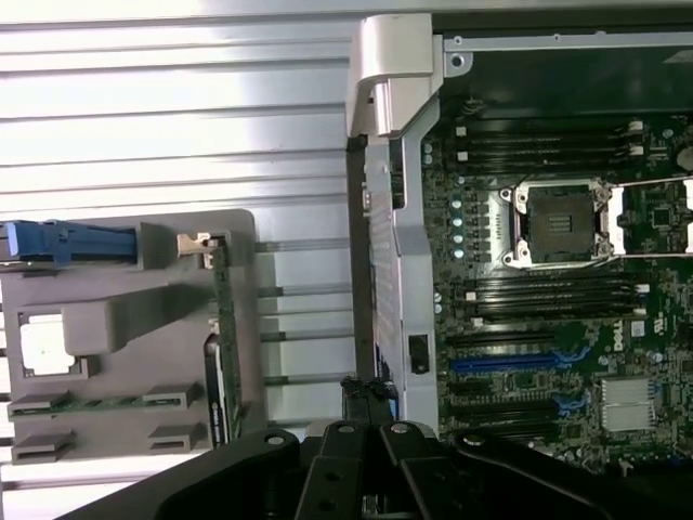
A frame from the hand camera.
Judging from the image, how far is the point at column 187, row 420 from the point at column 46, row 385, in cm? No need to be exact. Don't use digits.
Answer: twelve centimetres
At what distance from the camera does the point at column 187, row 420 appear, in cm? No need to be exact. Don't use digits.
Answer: thirty-seven centimetres
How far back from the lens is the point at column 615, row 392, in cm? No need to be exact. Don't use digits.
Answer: thirty-six centimetres
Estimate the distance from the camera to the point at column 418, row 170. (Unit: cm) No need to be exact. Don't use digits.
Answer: twenty-two centimetres
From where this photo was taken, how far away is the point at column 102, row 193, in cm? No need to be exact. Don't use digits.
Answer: thirty-seven centimetres
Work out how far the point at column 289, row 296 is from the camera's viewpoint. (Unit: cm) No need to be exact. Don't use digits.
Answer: thirty-eight centimetres
